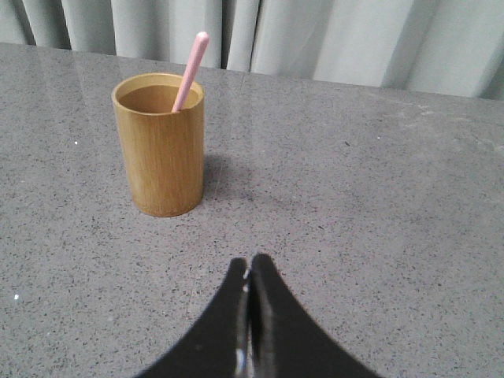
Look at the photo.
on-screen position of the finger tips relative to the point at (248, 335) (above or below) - Above.
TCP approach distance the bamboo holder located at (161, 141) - 238 mm.
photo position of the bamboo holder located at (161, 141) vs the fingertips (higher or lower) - Higher.
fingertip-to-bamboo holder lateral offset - Left: 83 mm.
